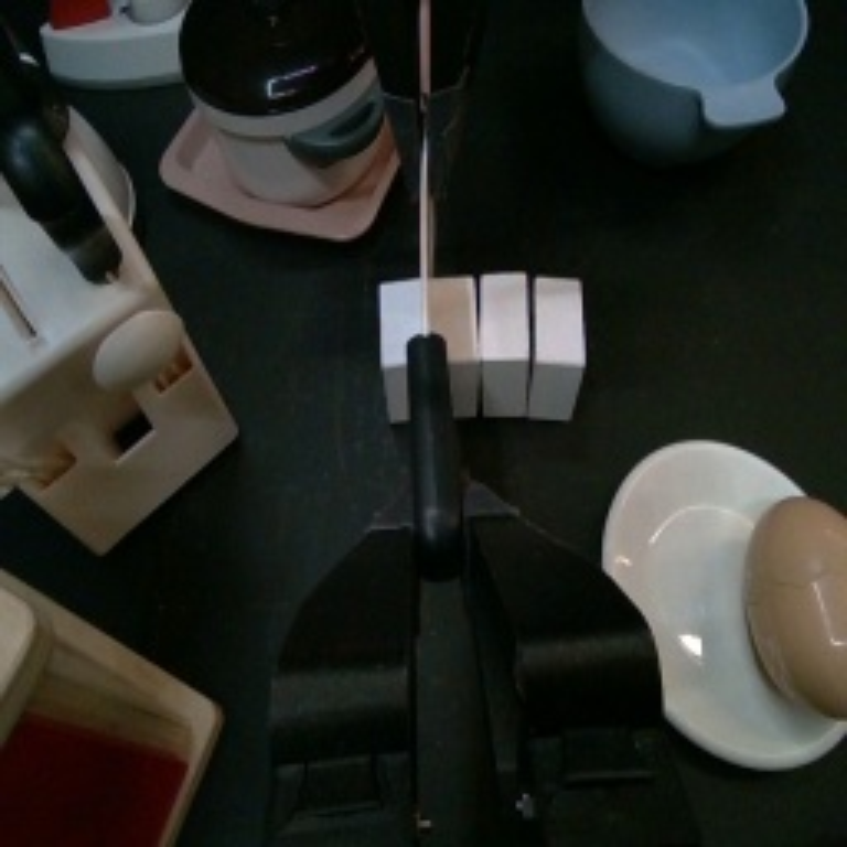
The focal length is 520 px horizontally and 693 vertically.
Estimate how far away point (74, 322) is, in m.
0.134
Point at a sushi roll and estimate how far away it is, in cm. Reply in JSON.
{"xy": [507, 342], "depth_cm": 19.8}
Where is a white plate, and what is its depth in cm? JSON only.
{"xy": [679, 580], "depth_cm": 18.8}
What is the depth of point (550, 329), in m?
0.200
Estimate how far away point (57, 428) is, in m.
0.155
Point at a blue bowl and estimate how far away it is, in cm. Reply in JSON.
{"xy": [696, 61], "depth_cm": 29.9}
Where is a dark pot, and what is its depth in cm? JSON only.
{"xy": [292, 100], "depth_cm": 22.7}
